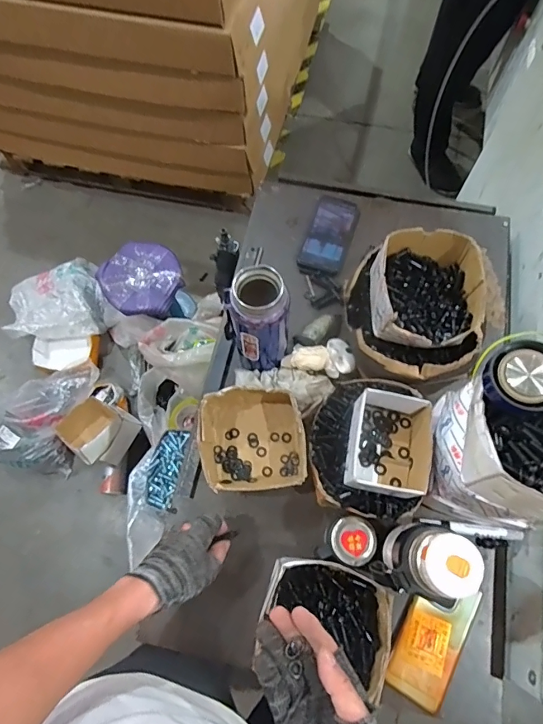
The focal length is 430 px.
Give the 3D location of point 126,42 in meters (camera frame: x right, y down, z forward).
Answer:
(-0.371, -0.818, 1.099)

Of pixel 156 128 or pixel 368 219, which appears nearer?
pixel 368 219

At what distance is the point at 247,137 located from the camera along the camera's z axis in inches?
50.71

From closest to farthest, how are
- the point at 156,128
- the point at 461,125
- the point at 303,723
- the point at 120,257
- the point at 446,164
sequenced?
the point at 303,723 < the point at 120,257 < the point at 156,128 < the point at 446,164 < the point at 461,125

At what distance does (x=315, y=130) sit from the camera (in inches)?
69.40

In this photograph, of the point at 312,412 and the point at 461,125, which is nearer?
the point at 312,412

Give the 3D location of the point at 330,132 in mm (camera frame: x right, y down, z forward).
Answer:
(242, -934, 1749)

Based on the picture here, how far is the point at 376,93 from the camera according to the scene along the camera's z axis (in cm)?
181.4

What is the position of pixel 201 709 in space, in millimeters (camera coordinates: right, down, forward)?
(-74, 365, 452)

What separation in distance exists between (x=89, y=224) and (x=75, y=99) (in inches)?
18.93

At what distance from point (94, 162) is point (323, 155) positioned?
868 mm

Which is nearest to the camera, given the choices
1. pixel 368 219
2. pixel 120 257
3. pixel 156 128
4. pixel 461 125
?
pixel 368 219

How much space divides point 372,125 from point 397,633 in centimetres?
174.1

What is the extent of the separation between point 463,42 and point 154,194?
1.083 m

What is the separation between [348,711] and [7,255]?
1.813 meters

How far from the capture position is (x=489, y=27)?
1.240m

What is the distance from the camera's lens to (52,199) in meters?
1.672

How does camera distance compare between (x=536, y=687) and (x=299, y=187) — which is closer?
(x=536, y=687)

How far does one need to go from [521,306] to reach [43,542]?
1375 mm

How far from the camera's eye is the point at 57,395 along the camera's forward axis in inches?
44.71

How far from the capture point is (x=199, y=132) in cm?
128.8

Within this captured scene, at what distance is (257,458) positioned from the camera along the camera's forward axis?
653 mm

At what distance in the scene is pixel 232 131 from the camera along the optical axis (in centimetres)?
124.8
